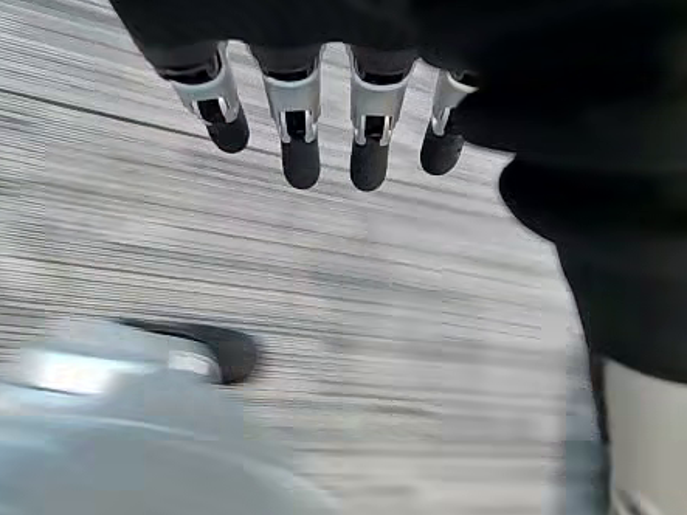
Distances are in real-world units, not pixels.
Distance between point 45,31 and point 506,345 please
596 mm
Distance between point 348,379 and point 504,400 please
214 mm
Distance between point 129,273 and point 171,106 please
168 mm
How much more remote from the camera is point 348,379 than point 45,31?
Depth difference is 100 mm.
